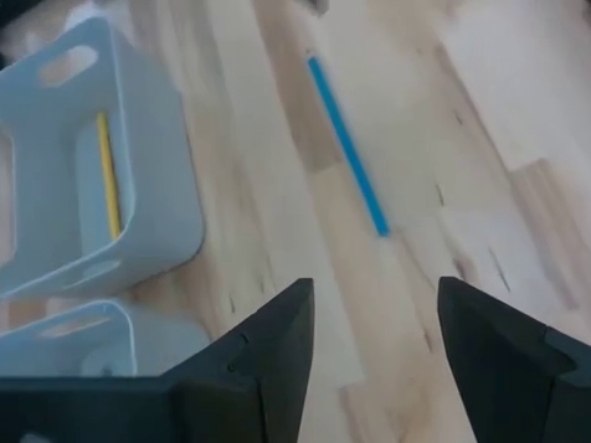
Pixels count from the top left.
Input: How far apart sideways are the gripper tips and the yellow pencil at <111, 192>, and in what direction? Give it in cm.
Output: From here, 21.2 centimeters to the left.
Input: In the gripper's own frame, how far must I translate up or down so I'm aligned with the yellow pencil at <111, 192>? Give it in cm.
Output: You'd move 4.4 centimeters down.
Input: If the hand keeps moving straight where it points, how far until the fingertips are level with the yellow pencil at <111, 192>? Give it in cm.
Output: The yellow pencil at <111, 192>: 24.3 centimeters.
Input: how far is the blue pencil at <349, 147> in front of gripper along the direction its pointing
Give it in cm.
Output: That'd be 20.2 centimeters.
